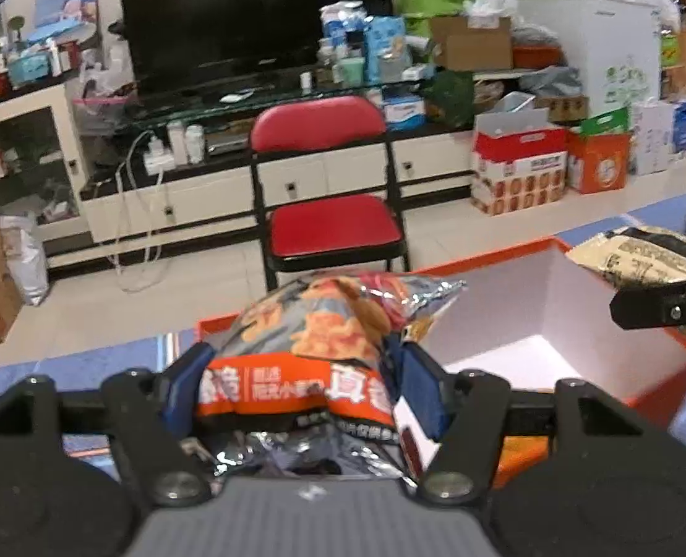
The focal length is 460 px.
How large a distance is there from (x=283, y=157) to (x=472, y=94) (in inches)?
26.82

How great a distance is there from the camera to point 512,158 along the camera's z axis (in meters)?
1.45

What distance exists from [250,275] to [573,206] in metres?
1.18

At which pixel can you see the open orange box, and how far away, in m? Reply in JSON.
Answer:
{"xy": [672, 373], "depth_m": 0.203}

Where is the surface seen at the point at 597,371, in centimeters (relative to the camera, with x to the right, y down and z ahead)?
(20.4, 7.8, 32.4)

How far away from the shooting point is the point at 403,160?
152.9 cm

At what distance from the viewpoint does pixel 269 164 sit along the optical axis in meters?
1.43

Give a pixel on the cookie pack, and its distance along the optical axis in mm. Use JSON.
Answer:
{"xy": [640, 254], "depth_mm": 185}

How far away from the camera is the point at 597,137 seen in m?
1.50

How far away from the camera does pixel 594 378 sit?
0.33 metres

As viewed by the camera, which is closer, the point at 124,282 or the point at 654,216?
the point at 654,216

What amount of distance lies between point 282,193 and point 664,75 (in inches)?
79.10

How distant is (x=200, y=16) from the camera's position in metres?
1.41

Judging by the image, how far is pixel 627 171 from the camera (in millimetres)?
1766

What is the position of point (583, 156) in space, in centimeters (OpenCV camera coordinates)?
(92.2, -44.3, 154.5)

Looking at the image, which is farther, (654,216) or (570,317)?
(654,216)

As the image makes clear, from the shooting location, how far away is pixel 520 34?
1.55 m

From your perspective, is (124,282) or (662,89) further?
(662,89)

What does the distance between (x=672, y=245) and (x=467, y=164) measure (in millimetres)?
1485
